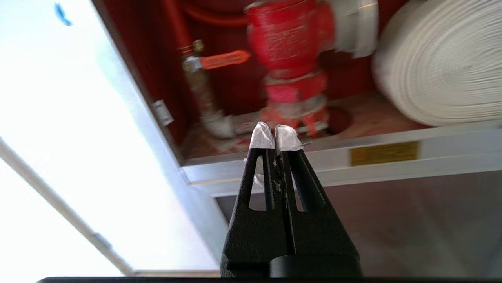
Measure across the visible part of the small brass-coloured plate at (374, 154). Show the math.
True size ≈ 9.1 cm
Edge pixels: (350, 157), (418, 150)
Size in the image = √((418 − 350)² + (157 − 150)²) = 68 px
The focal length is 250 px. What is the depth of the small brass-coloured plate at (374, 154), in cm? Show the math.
Depth = focal length × true size ÷ size in the image = 250 × 9.1 ÷ 68 = 33.5 cm
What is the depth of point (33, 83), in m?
0.620
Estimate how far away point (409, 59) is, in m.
0.321
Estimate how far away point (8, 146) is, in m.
0.774
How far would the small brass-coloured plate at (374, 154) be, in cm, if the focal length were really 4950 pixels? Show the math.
Depth = focal length × true size ÷ size in the image = 4950 × 9.1 ÷ 68 = 662.4 cm
